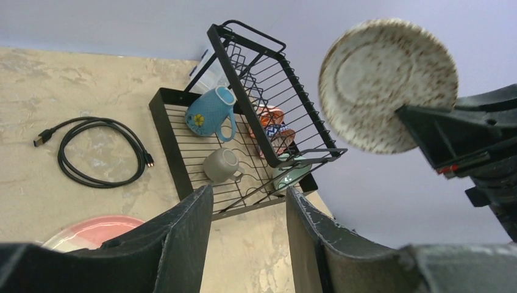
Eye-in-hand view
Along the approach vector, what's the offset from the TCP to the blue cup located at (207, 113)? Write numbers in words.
Fourteen inches
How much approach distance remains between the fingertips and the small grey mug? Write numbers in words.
Ten inches
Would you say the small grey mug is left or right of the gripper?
Left
